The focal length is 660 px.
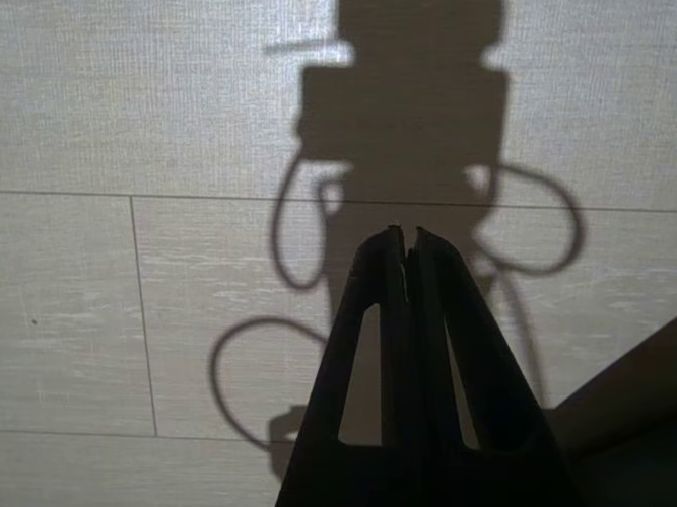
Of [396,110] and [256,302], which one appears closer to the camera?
[396,110]

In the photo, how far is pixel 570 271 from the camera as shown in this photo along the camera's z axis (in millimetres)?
456

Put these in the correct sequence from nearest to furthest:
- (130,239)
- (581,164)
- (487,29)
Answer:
(487,29)
(581,164)
(130,239)

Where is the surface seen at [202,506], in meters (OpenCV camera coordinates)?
(-0.113, 0.211, 0.539)

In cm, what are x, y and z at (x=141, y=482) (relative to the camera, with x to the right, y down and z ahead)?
(-16.2, 18.8, 53.4)

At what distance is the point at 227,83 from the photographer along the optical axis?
420mm

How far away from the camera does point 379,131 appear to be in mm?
427

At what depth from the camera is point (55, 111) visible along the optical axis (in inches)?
16.90

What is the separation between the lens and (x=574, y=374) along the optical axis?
1.587 feet

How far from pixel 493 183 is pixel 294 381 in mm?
206

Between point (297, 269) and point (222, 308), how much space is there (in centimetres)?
6.3

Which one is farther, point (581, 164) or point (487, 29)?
point (581, 164)

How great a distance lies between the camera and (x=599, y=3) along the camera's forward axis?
0.396m

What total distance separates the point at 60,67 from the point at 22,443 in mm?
301

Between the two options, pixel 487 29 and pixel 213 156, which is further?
pixel 213 156

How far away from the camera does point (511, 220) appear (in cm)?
44.5

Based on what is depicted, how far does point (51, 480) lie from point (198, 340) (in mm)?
190

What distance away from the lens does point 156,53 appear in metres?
0.414

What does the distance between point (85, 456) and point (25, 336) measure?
0.372 feet

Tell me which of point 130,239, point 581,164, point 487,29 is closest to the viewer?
point 487,29

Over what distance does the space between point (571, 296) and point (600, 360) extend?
5.8cm

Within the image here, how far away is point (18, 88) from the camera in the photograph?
1.395 ft

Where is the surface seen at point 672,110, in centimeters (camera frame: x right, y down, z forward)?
(21.2, -9.1, 41.6)
